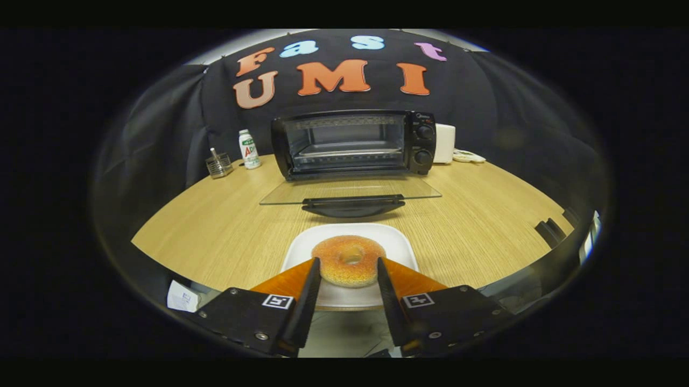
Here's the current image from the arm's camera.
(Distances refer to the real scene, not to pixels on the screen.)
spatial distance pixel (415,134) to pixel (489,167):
40.8 cm.
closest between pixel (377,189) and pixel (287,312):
Pixel (287,312).
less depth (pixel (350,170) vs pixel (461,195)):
Pixel (461,195).
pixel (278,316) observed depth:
5.7 cm.
